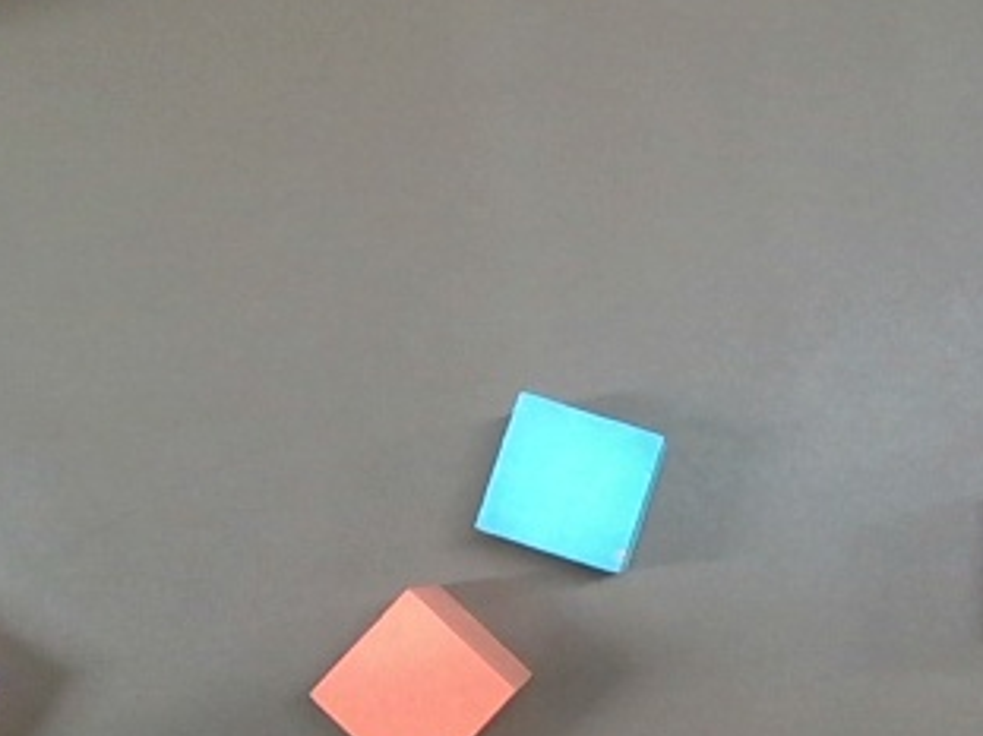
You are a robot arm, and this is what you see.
Hey, how wide's the light blue block at (x=573, y=475) in centimetres? Roughly is fine. Reply in plain English.
Answer: Approximately 6 cm.
The light blue block at (x=573, y=475) and the orange block at (x=425, y=677): distance in centimetres? Roughly is fine. Reply in plain English.
Answer: Roughly 10 cm in a straight line.
Tell me the distance between the camera and the orange block at (x=425, y=677). In centimetres, please. Roughly is fine. Reply in plain English.
Answer: The depth is 49 cm.
What's the camera's distance to the light blue block at (x=573, y=475) in centimetres? Roughly is fine. Reply in plain English.
Answer: Depth: 49 cm.
